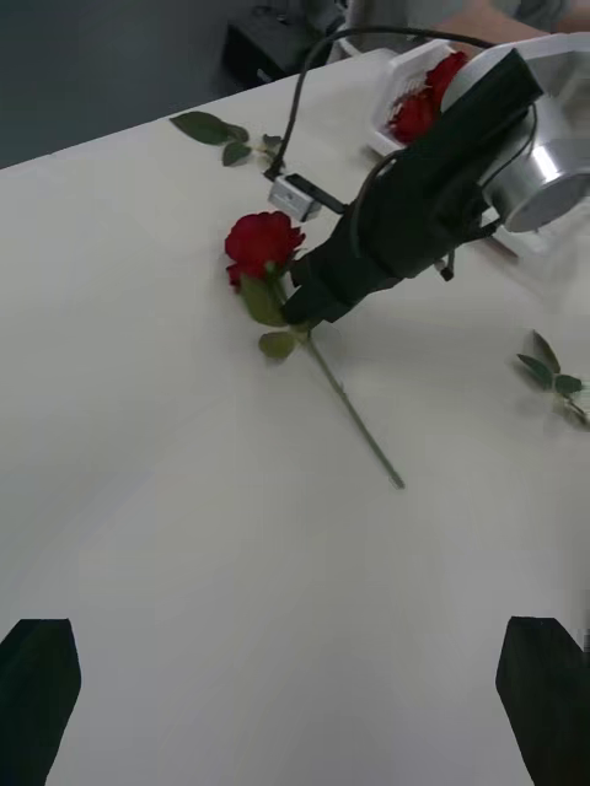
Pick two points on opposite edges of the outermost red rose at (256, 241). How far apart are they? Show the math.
Real size: about 5.2 cm
Endpoints: (242, 217), (268, 260)
Size in the image = sqrt((268 - 242)^2 + (260 - 217)^2) = 50 px
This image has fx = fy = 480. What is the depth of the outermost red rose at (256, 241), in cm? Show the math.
Depth = focal length * real size / size in the image = 480 * 5.2 / 50 = 49.9 cm
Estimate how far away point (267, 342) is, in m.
0.477
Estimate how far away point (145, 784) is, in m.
0.279
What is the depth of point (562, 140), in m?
0.331
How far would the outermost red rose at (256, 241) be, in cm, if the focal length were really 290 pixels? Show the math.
Depth = focal length * real size / size in the image = 290 * 5.2 / 50 = 30.2 cm
